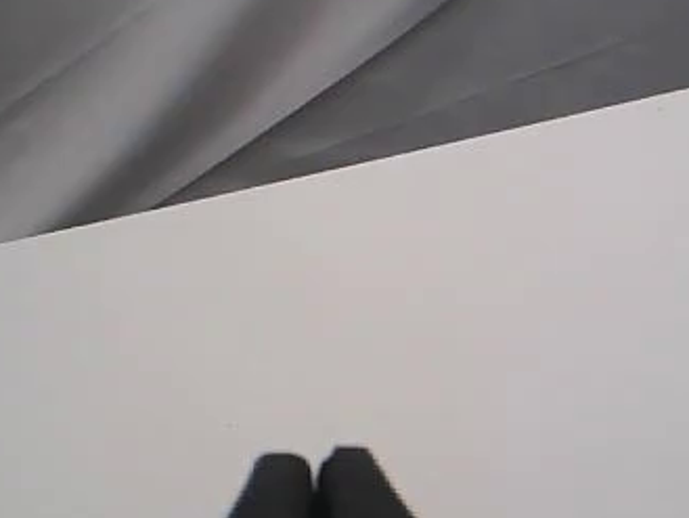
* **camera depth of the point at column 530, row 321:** 19 in
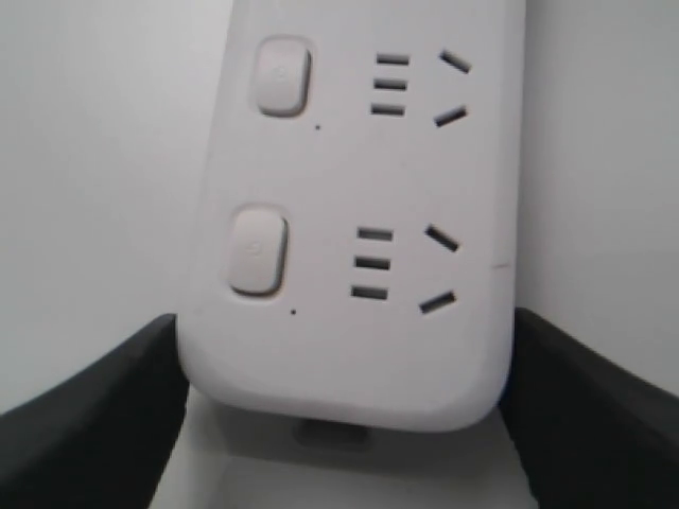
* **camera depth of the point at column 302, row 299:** 4 in
